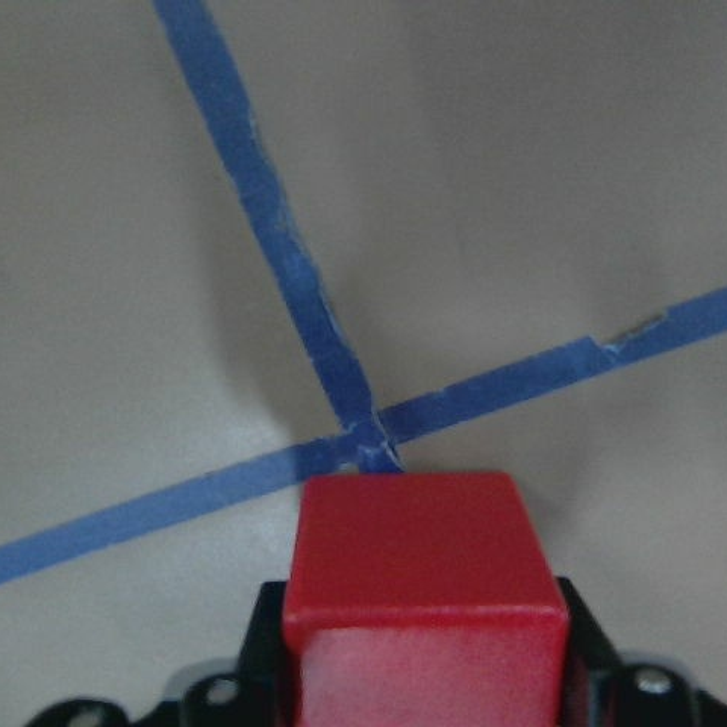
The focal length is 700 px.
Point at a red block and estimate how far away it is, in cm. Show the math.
Location: (424, 617)
Endpoints: (287, 599), (562, 599)
Span in the image = 562 − 287 = 275 px
Physical span ≈ 4.9 cm
Distance = focal length × physical span ÷ span in the image = 700 × 4.9 ÷ 275 = 12.5 cm
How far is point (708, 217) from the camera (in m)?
0.144
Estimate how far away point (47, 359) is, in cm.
15.9
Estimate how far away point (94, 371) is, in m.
0.159
